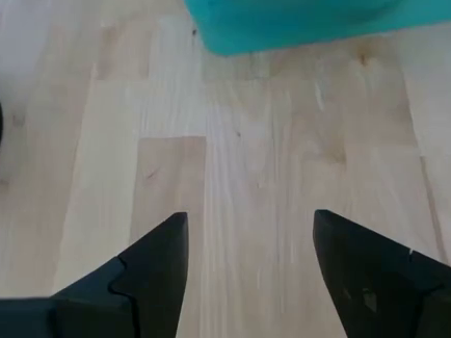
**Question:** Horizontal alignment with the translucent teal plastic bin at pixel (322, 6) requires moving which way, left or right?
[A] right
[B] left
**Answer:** [A]

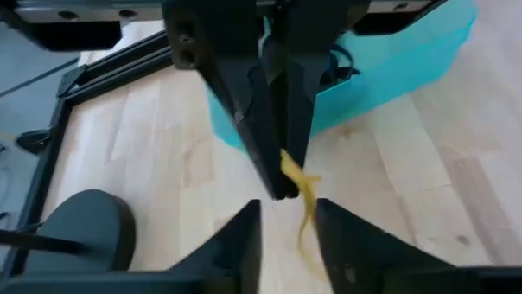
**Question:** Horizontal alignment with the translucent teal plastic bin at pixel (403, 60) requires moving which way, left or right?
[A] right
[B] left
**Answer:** [A]

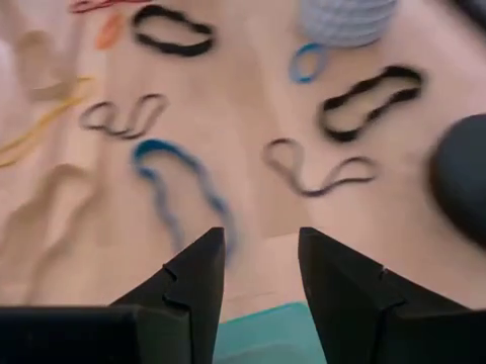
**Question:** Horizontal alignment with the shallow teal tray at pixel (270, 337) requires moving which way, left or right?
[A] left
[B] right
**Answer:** [B]

